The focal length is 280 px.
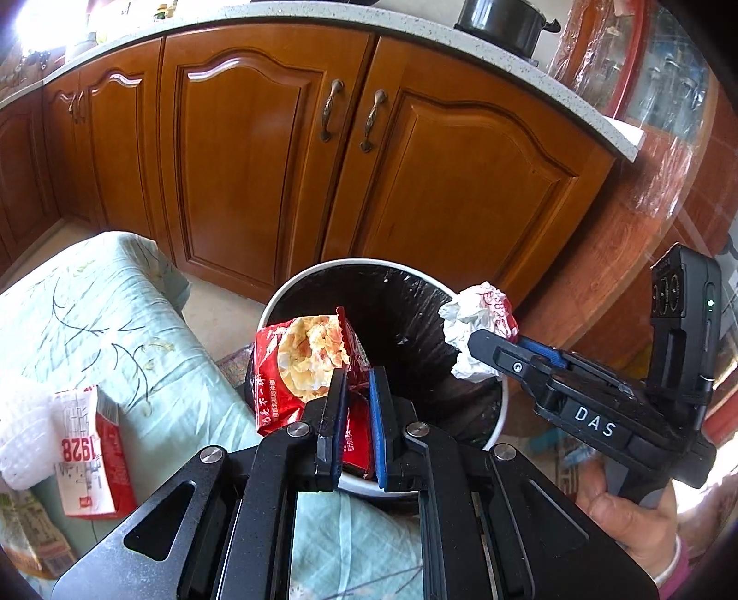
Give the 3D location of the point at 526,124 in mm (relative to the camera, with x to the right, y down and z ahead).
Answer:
(266, -277, 316)

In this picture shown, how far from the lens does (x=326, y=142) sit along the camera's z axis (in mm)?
421

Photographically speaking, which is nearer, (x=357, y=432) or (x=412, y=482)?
(x=412, y=482)

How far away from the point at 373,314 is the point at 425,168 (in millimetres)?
284

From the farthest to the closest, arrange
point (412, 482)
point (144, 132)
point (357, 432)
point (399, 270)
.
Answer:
point (144, 132) → point (399, 270) → point (357, 432) → point (412, 482)

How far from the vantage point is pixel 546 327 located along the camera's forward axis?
1.730 ft

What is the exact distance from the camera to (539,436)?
67.3cm

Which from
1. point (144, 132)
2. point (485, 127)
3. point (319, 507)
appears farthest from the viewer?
point (144, 132)

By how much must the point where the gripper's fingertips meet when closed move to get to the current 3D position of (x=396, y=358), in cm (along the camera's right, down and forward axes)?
(4.5, 2.5, 17.2)

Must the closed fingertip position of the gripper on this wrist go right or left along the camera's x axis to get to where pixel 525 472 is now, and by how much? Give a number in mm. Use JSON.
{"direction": "right", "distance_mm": 46}

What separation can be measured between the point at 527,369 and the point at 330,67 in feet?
1.518

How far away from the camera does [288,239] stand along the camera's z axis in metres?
0.585

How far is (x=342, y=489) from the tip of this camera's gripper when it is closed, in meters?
0.083

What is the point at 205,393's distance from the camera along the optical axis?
0.542ft

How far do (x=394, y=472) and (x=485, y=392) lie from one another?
0.615ft

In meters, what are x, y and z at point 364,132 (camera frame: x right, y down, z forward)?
(0.014, -0.274, 0.399)

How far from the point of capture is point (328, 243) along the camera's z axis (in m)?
0.573

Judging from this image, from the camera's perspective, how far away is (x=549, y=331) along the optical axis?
1.676ft

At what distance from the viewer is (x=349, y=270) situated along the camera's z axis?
0.837 ft

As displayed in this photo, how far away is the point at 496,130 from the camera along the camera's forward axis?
0.342 meters

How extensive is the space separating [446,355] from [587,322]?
360 mm

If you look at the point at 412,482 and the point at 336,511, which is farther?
the point at 336,511

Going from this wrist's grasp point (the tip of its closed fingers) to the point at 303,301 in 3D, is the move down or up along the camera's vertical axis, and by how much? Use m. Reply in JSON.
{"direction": "up", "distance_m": 0.036}

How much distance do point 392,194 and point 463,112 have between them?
0.629ft

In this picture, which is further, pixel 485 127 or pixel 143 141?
pixel 143 141

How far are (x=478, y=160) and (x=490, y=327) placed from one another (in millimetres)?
347

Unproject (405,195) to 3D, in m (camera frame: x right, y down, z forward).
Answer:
(0.086, -0.186, 0.465)
